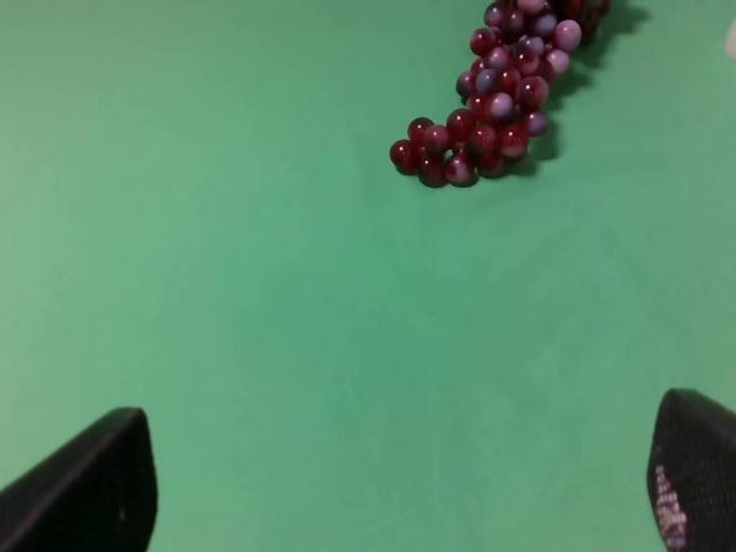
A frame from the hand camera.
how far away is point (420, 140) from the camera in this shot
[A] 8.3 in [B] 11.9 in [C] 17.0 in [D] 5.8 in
[C]
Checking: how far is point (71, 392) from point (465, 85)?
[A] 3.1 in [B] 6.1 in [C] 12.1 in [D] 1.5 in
[C]
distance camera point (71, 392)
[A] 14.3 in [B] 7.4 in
[A]
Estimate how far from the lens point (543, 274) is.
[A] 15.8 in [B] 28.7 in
[A]
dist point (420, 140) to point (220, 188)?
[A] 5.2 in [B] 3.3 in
[A]
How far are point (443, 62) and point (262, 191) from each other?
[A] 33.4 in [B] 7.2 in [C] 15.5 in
[B]
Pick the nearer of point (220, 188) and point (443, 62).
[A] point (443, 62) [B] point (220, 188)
[B]
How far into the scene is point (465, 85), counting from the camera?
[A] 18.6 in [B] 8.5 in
[A]
